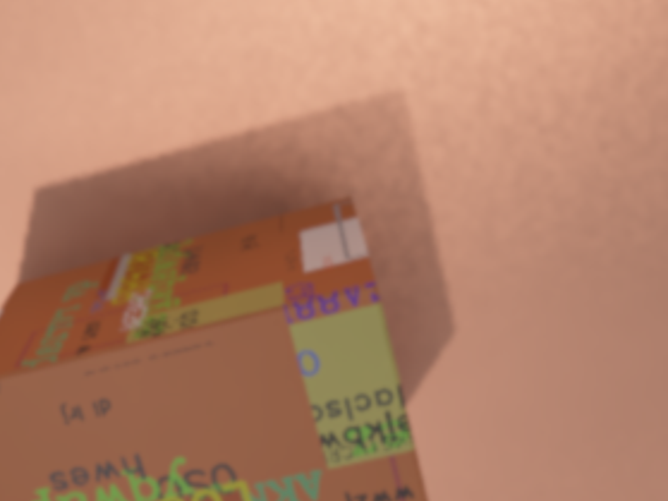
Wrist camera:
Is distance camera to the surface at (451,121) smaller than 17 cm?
No.

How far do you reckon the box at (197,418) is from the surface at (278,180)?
7.9 cm.

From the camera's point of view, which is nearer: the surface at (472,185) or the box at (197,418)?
The box at (197,418).

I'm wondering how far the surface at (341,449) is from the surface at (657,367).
11.1 cm.

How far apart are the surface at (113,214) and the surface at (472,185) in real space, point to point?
9.0 cm.

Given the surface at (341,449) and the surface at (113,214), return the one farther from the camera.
The surface at (113,214).

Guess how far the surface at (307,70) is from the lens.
27.9 cm.

